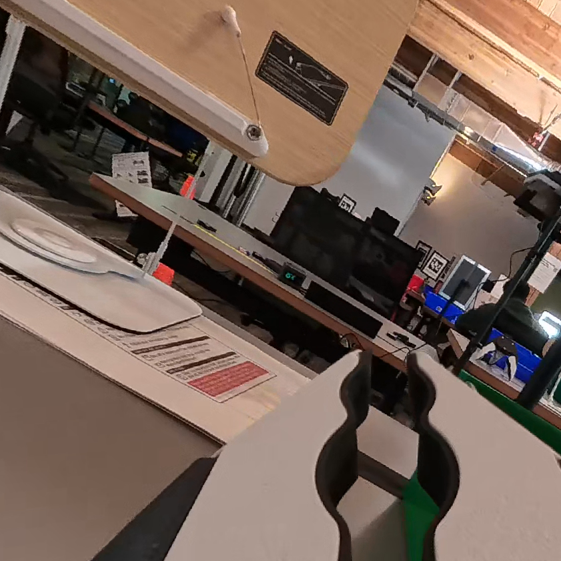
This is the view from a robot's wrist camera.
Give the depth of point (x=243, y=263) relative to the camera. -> ~1669 mm.
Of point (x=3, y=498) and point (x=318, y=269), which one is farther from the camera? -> Point (x=318, y=269).
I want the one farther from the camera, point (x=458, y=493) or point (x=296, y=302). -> Point (x=296, y=302).
